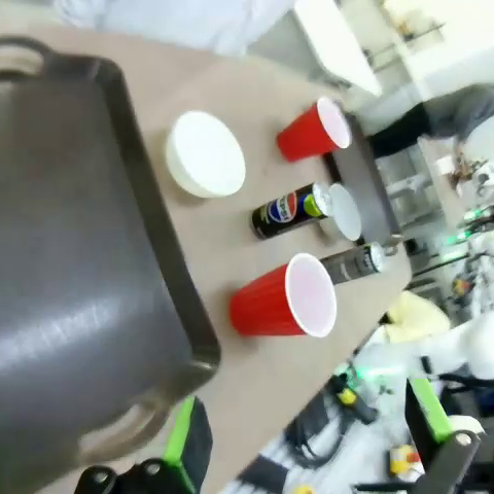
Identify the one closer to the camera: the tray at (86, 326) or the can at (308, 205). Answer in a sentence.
The tray is closer.

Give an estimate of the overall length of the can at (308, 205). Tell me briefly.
around 0.117 meters

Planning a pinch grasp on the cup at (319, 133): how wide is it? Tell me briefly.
Somewhere near 0.082 meters.

